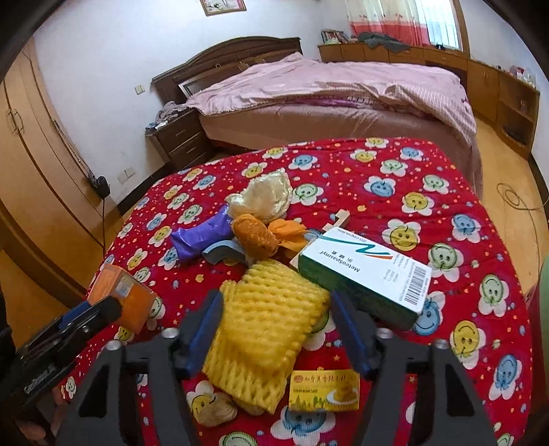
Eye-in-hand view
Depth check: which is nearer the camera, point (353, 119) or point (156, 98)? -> Point (353, 119), it seems.
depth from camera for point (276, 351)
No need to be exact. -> Looks like 10 cm.
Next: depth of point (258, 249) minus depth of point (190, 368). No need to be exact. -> Close to 9 cm.
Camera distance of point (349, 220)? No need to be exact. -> The camera is 19 cm from point (349, 220).
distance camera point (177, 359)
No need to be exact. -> Roughly 6 cm.
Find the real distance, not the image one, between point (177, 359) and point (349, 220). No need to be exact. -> Roughly 18 cm.
